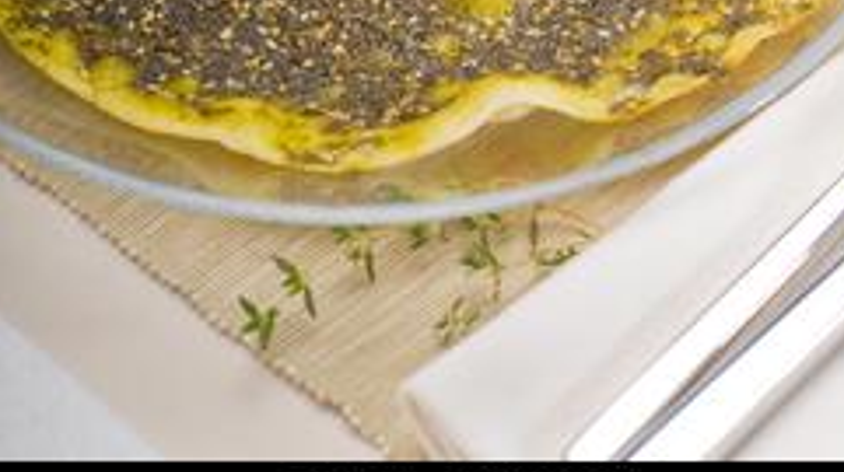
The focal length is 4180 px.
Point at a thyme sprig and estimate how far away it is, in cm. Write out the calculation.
Position in the image: (474, 260)
Edge pixels: (239, 309), (593, 236)
Apparent size = √((593 − 239)² + (309 − 236)²) = 361 px
Actual size ≈ 8.2 cm
Distance from the camera = focal length × actual size / apparent size = 4180 × 8.2 / 361 = 94.9 cm
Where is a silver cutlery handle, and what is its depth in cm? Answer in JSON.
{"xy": [761, 281], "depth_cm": 89.6}
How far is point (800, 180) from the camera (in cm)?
93.1
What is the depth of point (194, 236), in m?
0.955
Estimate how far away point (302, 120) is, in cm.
94.1
